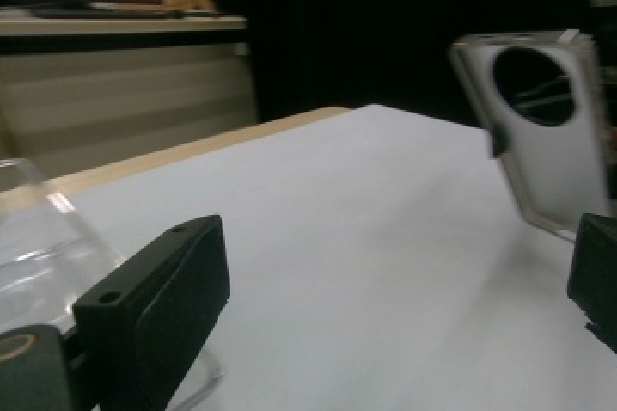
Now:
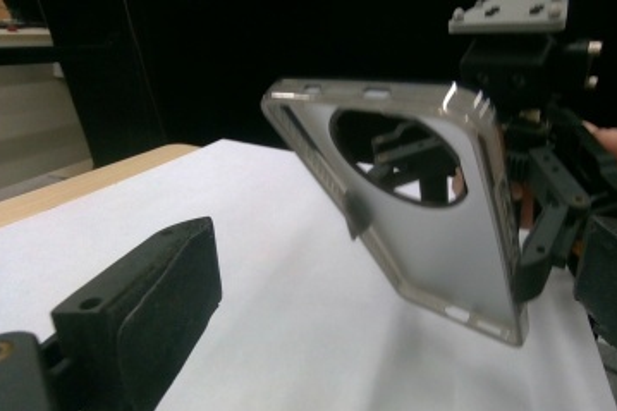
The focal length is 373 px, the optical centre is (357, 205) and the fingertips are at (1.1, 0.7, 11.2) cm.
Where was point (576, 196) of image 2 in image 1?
out of view
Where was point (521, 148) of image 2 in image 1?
out of view
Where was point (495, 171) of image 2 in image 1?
[594, 86]
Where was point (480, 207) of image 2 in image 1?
[583, 117]
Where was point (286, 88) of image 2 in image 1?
[463, 39]
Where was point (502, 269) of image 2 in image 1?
[599, 171]
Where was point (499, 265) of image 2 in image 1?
[596, 169]
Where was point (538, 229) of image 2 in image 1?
out of view
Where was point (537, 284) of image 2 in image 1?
out of view
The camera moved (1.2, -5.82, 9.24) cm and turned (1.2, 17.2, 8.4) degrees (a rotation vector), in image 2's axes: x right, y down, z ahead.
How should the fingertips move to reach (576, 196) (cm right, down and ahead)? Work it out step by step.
Match in image 1: out of view, so can't triangulate
Depth by eye ~ 15.1 cm
Right of the camera = (x - centre x) * depth / focal length = (576 - 357) * 15.1 / 373 = 8.9 cm
Down from the camera = (y - centre y) * depth / focal length = (196 - 205) * 15.1 / 373 = -0.4 cm
Offset = (right, down, depth) - fingertips = (8.9, -0.4, 15.1) - (1.1, 0.7, 11.2) = (7.8, -1.1, 3.9) cm
Would closing now pinch that exact spot? no
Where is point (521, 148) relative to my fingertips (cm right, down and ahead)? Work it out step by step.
Match in image 1: out of view, so can't triangulate
Depth by eye ~ 19.4 cm
Right of the camera = (x - centre x) * depth / focal length = (521 - 357) * 19.4 / 373 = 8.5 cm
Down from the camera = (y - centre y) * depth / focal length = (148 - 205) * 19.4 / 373 = -3.0 cm
Offset = (right, down, depth) - fingertips = (8.5, -3.0, 19.4) - (1.1, 0.7, 11.2) = (7.4, -3.7, 8.2) cm
Would closing now pinch that exact spot? no
